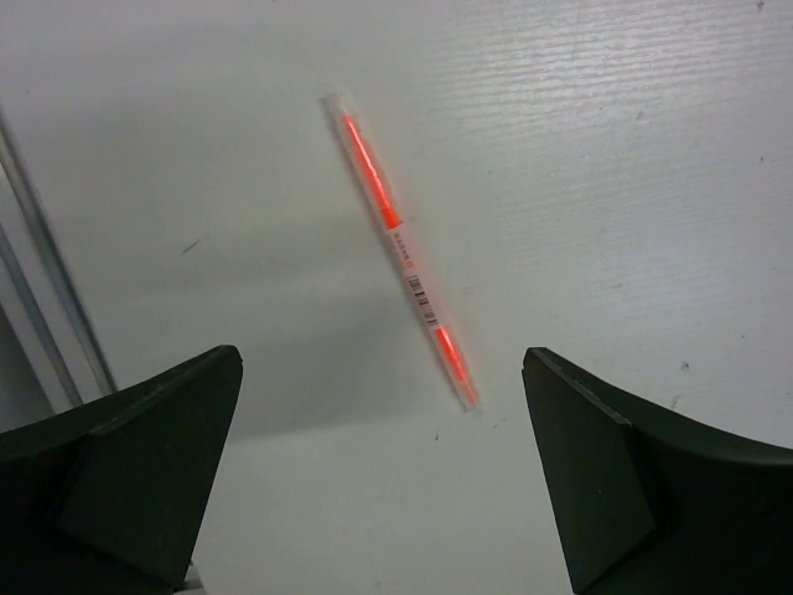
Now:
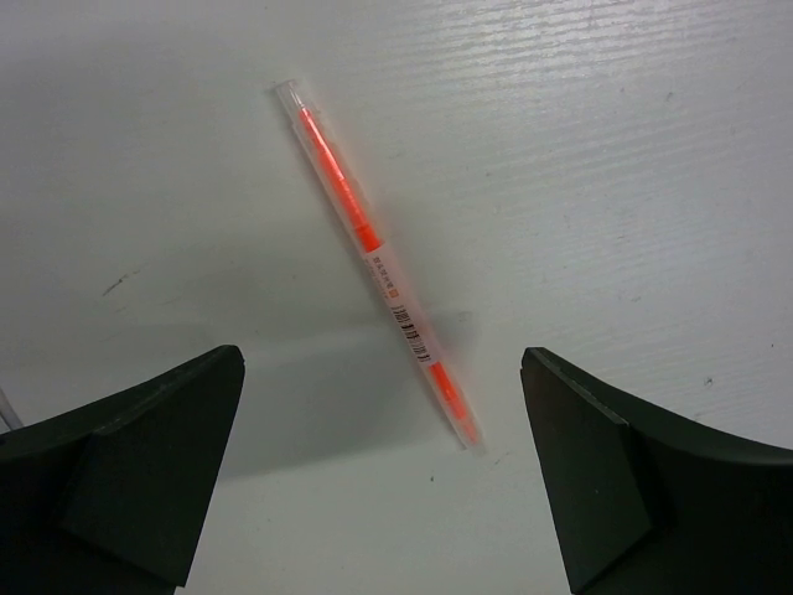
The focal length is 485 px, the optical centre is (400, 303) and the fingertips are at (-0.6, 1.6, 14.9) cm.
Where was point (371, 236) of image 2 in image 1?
[392, 216]
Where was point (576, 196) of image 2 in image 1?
[563, 193]
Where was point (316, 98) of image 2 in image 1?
[356, 105]
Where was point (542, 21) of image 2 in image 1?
[534, 53]
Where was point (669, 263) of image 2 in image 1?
[645, 255]
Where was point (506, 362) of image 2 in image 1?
[503, 333]
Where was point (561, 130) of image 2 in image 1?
[550, 139]
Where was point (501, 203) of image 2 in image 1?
[500, 196]
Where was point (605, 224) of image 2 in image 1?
[588, 218]
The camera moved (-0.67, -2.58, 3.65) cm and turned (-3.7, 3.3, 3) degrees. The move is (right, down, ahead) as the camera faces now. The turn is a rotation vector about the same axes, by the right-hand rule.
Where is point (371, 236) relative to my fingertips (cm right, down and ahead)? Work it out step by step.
Match in image 1: (392, 216)
Lens distortion: small
Corrected for the turn = (392, 216) rotated by (3.7, -3.3, -3) degrees = (358, 184)
Shift in y = 184 − 236 = -52 px
Pixels from centre = 184 − 303 = -119 px
Depth = (focal length × move down − pixels from centre × move ahead) ÷ shift = (485 × (-2.58) − (-119) × 3.65) ÷ (-52) = (-1251.3 − (-434.35)) ÷ (-52) = -816.95 ÷ (-52) = 15.7 cm
Right of the camera = (x − centre x) × depth ÷ focal length = (371 − 400) × 15.7 ÷ 485 = -0.9 cm
Down from the camera = (y − centre y) × depth ÷ focal length = (236 − 303) × 15.7 ÷ 485 = -2.2 cm
From the fingertips = (right, down, depth) − fingertips = (-0.9, -2.2, 15.7) − (-0.6, 1.6, 14.9) = (-0.3, -3.8, 0.8) cm
Between the fingers? no
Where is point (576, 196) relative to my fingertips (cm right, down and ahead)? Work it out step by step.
Match in image 1: (563, 193)
Lens distortion: small
Corrected for the turn = (563, 193) rotated by (3.7, -3.3, -3) degrees = (528, 154)
Shift in x = 528 − 576 = -48 px
Pixels from centre = 528 − 400 = 128 px
Depth = (focal length × move right − pixels from centre × move ahead) ÷ shift = (485 × (-0.67) − 128 × 3.65) ÷ (-48) = (-324.95 − 467.2) ÷ (-48) = -792.15 ÷ (-48) = 16.5 cm
Right of the camera = (x − centre x) × depth ÷ focal length = (576 − 400) × 16.5 ÷ 485 = 6.0 cm
Down from the camera = (y − centre y) × depth ÷ focal length = (196 − 303) × 16.5 ÷ 485 = -3.6 cm
From the fingertips = (right, down, depth) − fingertips = (6.0, -3.6, 16.5) − (-0.6, 1.6, 14.9) = (6.6, -5.2, 1.6) cm
Between the fingers? no
